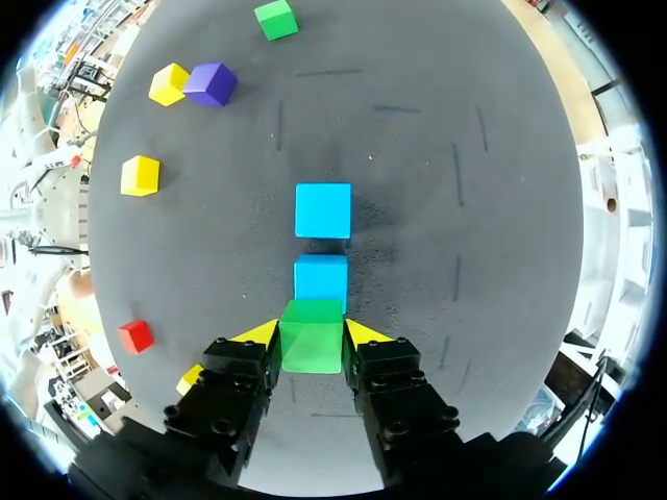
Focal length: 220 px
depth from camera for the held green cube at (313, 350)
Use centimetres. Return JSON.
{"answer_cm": 8.8}

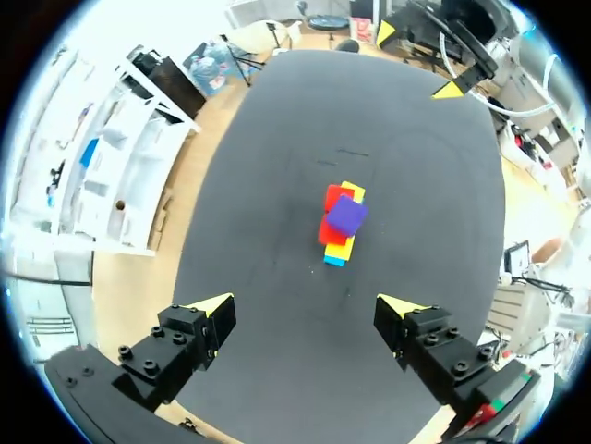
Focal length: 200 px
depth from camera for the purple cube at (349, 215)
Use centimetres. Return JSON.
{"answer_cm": 18.9}

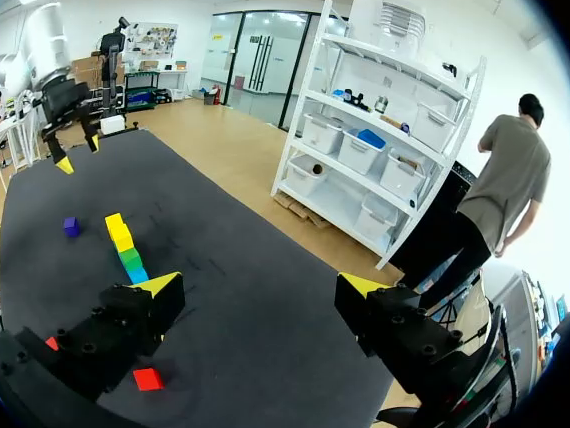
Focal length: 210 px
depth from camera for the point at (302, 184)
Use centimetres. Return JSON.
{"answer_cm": 167.9}

